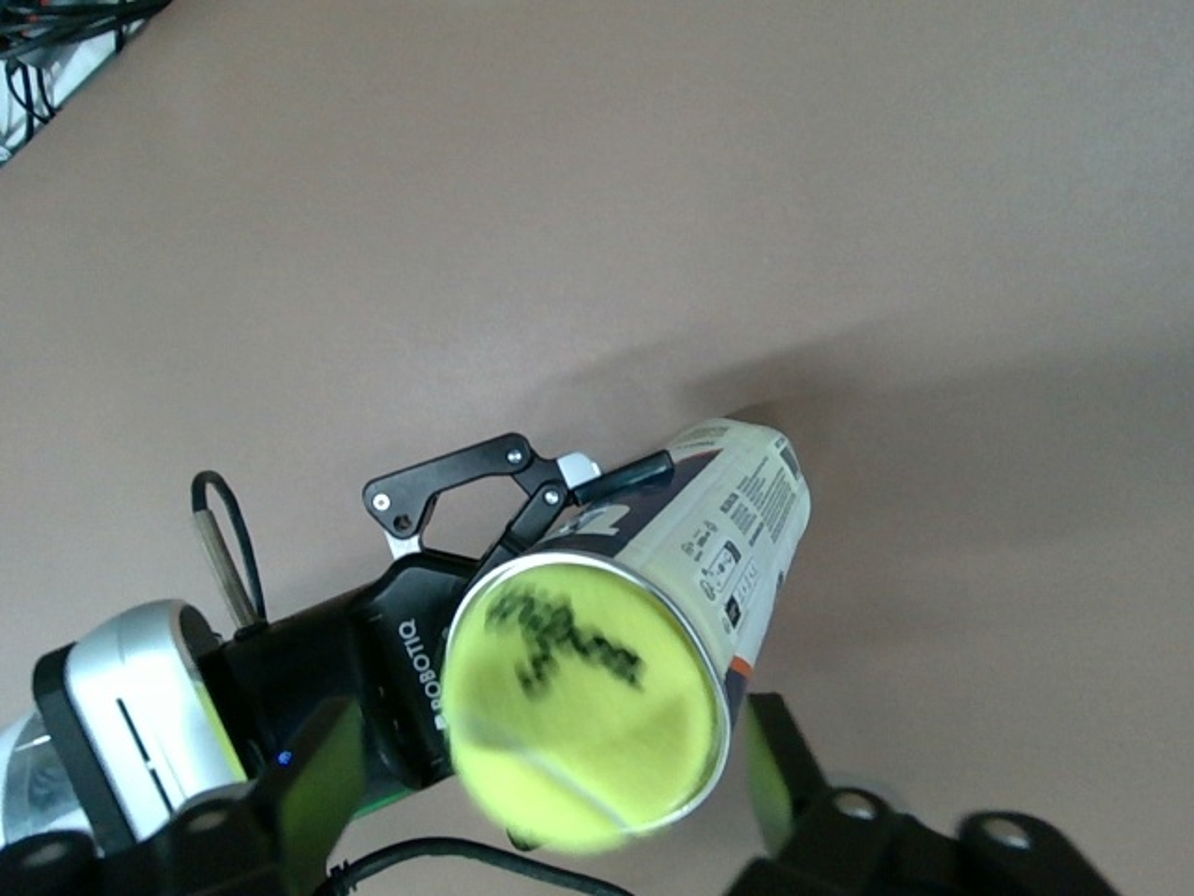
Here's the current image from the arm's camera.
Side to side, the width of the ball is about 6 centimeters.
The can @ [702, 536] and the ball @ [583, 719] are 5 centimeters apart.
